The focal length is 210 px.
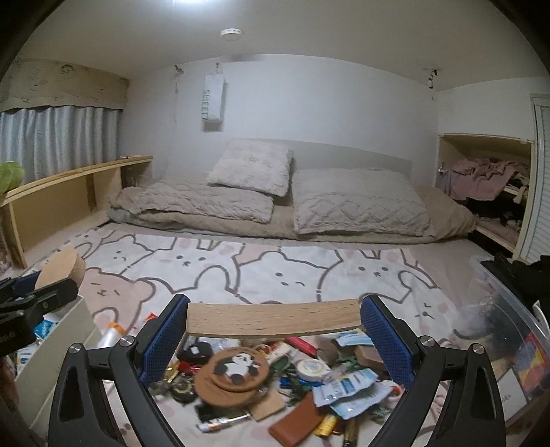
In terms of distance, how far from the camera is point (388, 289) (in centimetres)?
53.8

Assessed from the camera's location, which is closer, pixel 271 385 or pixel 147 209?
pixel 271 385

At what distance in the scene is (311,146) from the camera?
114.8cm

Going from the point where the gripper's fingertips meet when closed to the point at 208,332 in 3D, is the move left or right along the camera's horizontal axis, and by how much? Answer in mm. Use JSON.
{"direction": "left", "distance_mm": 36}

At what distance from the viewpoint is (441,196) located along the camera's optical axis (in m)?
0.98

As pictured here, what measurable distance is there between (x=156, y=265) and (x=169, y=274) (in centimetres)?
7.5

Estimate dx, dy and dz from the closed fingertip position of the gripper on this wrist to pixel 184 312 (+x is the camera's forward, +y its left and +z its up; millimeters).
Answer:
(-31, 49, -3)

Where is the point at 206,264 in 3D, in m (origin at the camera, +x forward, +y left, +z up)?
(0.632, 0.218, -0.088)

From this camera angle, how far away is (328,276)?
608 millimetres

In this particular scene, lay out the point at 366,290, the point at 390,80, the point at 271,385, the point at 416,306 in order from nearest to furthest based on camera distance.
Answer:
the point at 271,385 → the point at 416,306 → the point at 366,290 → the point at 390,80

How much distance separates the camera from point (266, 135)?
1.13 metres

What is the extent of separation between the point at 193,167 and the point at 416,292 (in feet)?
4.31

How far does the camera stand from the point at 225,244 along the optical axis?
752 millimetres

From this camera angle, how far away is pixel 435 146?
1.08m

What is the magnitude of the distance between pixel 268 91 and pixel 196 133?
1.648ft

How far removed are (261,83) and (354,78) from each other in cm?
56.4

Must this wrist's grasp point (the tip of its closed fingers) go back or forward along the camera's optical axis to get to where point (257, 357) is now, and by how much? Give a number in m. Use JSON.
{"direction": "forward", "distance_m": 0.177}

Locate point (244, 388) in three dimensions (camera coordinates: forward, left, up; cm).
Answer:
(23.9, 4.6, -21.2)

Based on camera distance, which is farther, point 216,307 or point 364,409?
point 364,409

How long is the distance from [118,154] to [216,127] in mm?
809

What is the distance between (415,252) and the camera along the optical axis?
0.72 metres

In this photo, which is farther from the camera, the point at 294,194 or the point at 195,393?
the point at 294,194

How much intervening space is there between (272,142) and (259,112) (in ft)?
0.65

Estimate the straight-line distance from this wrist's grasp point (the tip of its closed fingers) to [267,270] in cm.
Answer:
49.8

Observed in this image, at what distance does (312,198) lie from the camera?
91.9 cm

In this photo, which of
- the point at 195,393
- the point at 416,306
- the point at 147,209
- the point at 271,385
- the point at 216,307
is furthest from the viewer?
the point at 147,209

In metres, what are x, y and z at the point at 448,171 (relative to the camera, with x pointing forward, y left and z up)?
(1.010, -1.129, 0.433)
